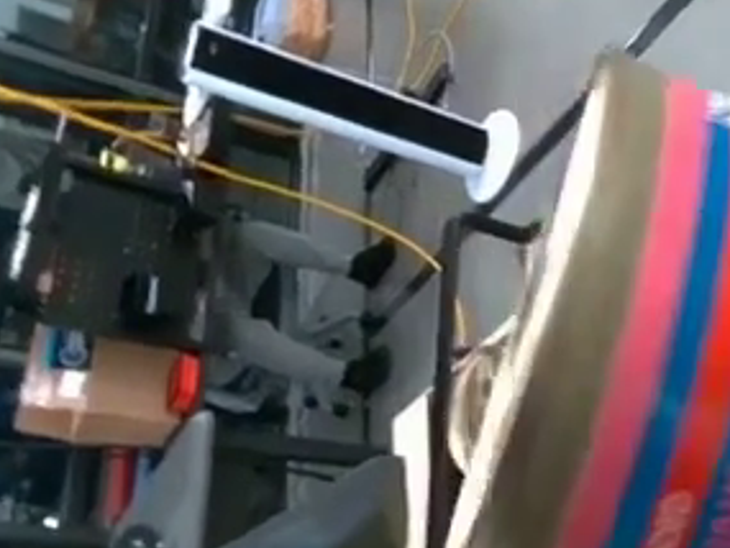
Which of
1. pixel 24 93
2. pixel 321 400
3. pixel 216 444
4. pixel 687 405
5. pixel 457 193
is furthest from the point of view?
pixel 24 93

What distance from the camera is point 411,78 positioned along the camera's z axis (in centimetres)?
350.7

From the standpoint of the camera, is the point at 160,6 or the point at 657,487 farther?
the point at 160,6

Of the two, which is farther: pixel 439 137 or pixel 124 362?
pixel 439 137

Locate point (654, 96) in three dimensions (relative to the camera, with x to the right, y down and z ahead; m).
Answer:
(0.027, -0.017, 0.076)

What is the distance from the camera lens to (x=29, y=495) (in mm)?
3335

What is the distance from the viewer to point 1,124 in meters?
3.83

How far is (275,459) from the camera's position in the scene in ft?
8.76

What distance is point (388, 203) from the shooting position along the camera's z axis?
3433mm

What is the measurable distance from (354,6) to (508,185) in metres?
2.11

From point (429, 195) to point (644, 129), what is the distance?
299.8 centimetres

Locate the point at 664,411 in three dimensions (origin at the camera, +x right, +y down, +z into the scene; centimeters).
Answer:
(2.6, 1.2, 6.8)

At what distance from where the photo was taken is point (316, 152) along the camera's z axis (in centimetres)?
367.0

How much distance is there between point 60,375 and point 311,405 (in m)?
1.29

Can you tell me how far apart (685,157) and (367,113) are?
2362 millimetres

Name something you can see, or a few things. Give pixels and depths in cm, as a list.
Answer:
- tin (726, 400): 6.7 cm

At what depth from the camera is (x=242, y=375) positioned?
3.54m

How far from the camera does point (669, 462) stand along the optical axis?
0.07 metres
